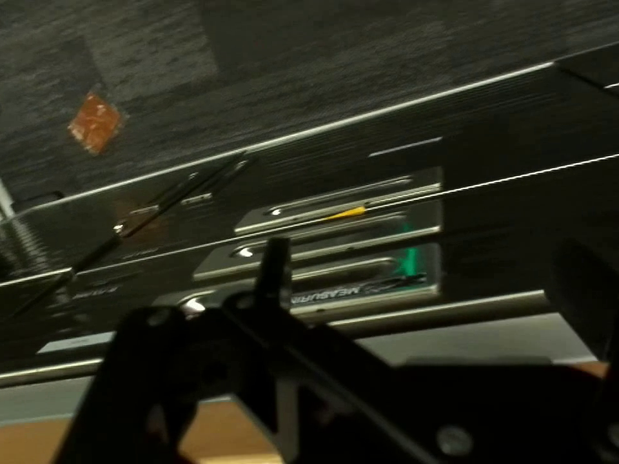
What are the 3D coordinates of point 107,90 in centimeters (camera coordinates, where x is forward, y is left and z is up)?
(126.4, 52.2, 36.7)

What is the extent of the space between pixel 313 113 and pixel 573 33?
58.3 centimetres

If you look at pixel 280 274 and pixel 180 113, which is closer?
pixel 280 274

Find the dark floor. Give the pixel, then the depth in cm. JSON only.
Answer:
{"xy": [166, 58], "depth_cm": 119.1}

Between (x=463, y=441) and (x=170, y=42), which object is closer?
(x=463, y=441)

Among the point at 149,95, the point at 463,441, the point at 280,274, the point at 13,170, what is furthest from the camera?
the point at 13,170

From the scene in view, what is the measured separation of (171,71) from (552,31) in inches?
34.53

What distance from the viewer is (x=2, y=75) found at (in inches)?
51.72

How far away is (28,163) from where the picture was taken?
1.411 metres

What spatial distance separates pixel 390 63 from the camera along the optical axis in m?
1.057

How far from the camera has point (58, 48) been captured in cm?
124.6

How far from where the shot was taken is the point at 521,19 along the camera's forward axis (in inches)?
37.50

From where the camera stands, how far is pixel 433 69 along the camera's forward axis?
1038 mm

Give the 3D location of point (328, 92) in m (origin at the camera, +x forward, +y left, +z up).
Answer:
(1.123, -0.046, 0.331)

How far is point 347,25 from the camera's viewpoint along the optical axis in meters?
1.048

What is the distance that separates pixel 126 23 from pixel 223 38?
9.78 inches

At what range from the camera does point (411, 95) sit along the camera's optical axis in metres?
1.074

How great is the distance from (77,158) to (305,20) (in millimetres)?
756
